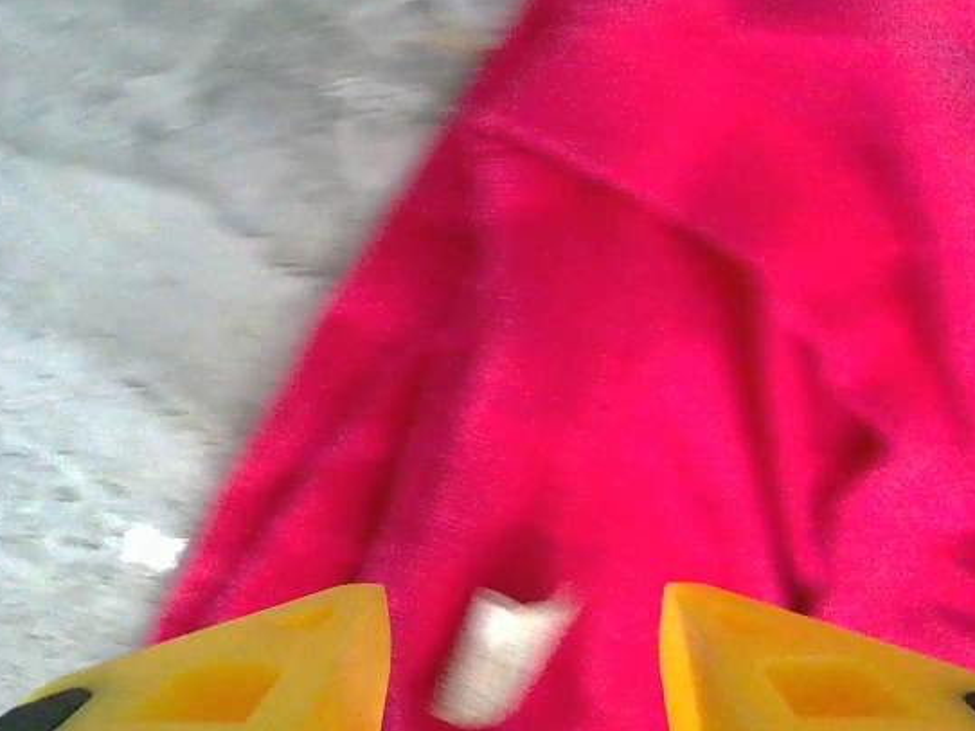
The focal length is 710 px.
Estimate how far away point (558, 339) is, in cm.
12.4
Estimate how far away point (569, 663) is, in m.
0.14
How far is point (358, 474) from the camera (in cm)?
12.2
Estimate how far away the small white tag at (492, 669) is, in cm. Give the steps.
Real size ≈ 2.7 cm
Edges: (464, 728), (525, 604)
Size in the image = sqrt((525 - 464)^2 + (728 - 604)^2) = 138 px
Depth = focal length * real size / size in the image = 710 * 2.7 / 138 = 13.9 cm
